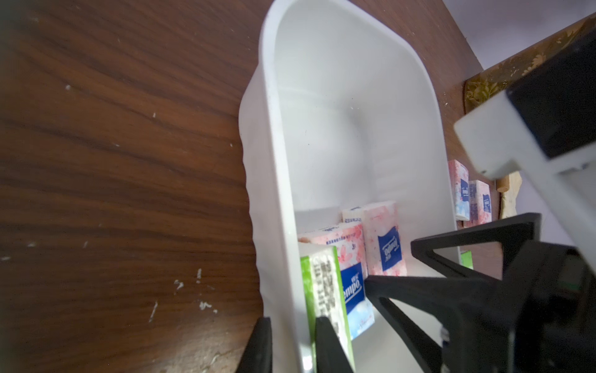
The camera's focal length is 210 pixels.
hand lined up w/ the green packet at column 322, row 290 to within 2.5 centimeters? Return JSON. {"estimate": true}
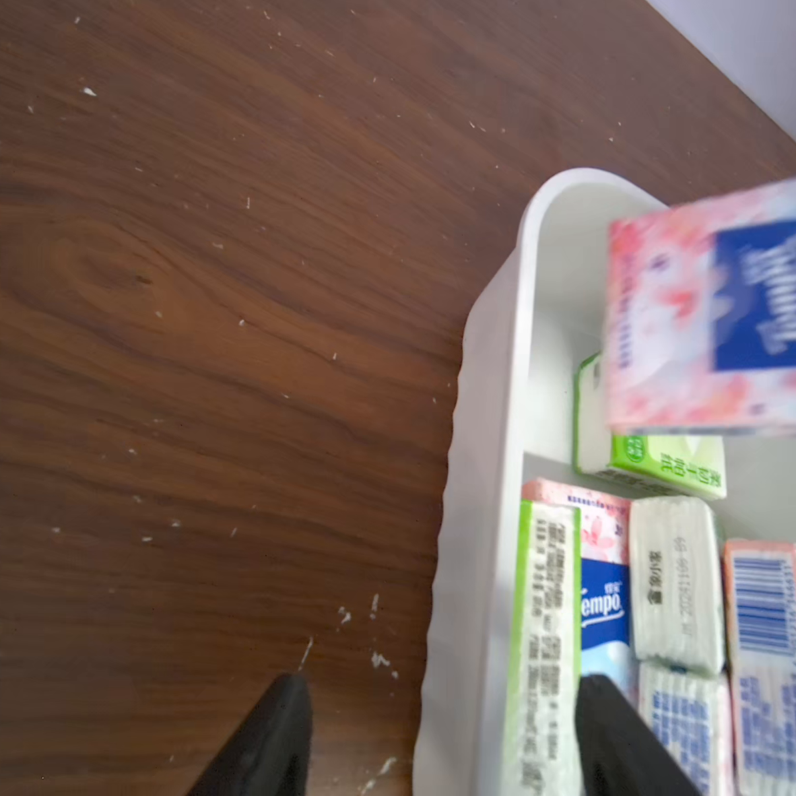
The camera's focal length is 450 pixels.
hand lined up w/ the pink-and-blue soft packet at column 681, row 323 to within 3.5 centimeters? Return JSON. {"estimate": false}
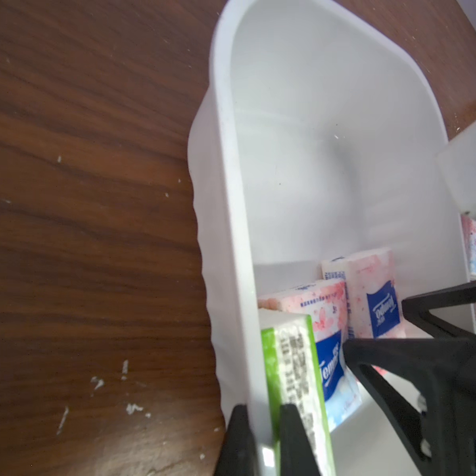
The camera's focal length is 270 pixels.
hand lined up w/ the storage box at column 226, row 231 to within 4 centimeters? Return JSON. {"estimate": false}
